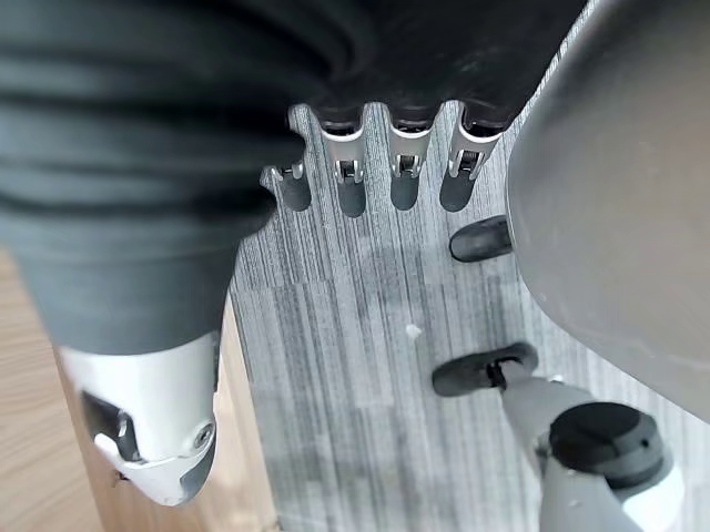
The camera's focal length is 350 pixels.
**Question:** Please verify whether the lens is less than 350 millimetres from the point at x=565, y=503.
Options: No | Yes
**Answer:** Yes

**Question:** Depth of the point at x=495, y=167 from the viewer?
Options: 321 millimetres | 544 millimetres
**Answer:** 544 millimetres

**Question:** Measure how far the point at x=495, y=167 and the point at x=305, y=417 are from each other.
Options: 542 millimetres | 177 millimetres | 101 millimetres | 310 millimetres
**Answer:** 542 millimetres

